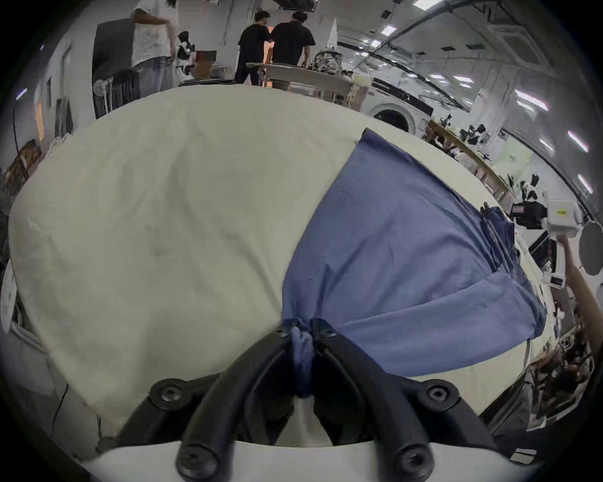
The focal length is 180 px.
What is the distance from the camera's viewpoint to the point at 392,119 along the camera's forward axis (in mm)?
1154

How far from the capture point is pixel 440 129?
41.95 inches

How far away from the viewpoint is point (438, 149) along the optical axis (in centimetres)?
82.9

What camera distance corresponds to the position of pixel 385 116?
1.153m

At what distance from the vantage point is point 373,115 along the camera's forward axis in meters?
1.160

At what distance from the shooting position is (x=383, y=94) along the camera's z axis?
3.264 ft
